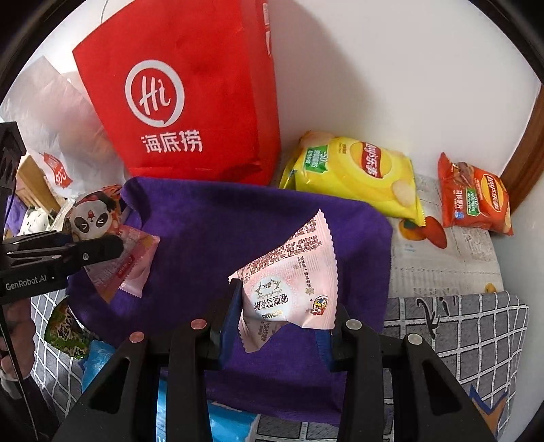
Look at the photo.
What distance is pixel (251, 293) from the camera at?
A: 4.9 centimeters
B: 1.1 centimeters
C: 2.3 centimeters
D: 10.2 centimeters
D
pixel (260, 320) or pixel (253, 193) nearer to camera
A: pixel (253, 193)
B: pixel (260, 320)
B
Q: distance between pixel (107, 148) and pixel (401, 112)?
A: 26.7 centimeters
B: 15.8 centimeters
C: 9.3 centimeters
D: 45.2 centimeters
D
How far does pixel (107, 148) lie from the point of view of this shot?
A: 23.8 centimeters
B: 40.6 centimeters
A
